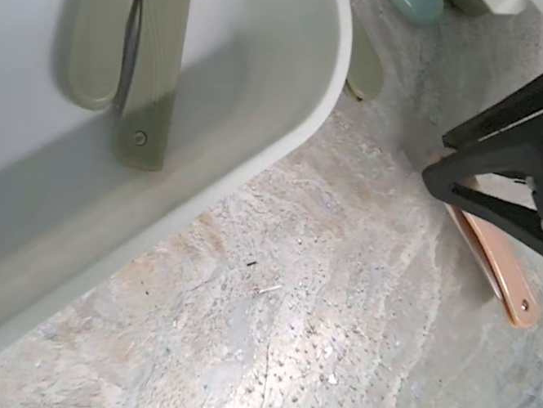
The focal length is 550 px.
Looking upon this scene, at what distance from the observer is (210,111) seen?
0.238 meters

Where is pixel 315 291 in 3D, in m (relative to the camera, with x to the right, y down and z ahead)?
(0.021, 0.039, 0.266)

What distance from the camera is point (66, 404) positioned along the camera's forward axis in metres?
0.219

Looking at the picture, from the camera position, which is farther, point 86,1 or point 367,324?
point 367,324

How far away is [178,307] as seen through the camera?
0.239 m

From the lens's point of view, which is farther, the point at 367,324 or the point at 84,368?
the point at 367,324

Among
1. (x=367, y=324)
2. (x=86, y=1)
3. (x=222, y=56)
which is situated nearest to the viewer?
(x=86, y=1)

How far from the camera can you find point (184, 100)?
9.30 inches

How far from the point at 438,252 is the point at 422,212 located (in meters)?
0.022

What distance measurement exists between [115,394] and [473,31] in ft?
0.847

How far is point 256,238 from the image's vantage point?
25.4cm

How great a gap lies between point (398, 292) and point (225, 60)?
0.140 metres

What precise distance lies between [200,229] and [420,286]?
12.4 centimetres

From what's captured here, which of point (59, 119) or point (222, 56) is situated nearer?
point (59, 119)

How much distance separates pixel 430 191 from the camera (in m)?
0.277

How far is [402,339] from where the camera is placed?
287mm

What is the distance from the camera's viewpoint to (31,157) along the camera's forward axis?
21.2 cm

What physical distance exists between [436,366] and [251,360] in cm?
10.6

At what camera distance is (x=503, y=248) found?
1.000ft

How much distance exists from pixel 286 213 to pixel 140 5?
10.9 centimetres

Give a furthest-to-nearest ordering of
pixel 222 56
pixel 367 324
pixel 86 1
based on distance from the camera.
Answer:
pixel 367 324 > pixel 222 56 > pixel 86 1

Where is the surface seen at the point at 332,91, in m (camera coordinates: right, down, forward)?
(0.022, -0.038, 0.197)

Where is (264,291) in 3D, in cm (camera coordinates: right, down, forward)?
(-0.4, 3.7, 25.5)
